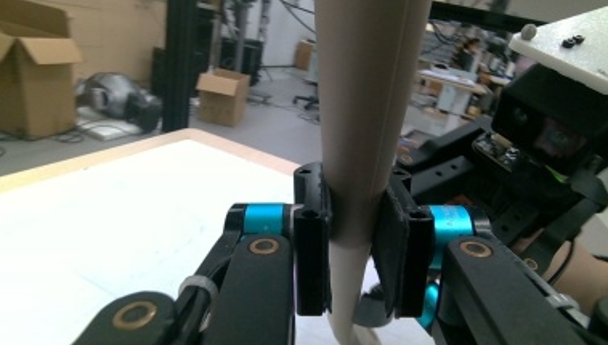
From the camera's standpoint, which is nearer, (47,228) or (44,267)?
(44,267)

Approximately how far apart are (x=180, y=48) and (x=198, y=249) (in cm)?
112.9

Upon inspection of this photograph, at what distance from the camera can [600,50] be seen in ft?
0.434

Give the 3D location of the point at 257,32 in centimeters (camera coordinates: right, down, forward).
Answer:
(-54.3, -164.3, 411.1)

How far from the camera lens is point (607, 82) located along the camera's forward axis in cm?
12.4

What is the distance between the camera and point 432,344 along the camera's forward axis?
30.2 centimetres

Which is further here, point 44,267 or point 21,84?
point 21,84

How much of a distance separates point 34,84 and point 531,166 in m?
2.225

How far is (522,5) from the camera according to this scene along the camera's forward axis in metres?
0.876

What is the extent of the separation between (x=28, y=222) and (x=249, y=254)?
1.260 feet

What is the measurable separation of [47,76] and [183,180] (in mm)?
1836

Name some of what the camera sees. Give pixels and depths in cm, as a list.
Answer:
- utensil [361, 105]: 7.0 cm

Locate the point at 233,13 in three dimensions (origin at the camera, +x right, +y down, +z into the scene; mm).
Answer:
(-702, -1589, 3497)

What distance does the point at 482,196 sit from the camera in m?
0.170

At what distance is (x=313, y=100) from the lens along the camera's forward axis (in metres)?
4.153

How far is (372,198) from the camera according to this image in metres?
0.089

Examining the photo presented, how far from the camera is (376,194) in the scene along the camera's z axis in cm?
8.9

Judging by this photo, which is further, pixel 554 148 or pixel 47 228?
pixel 47 228
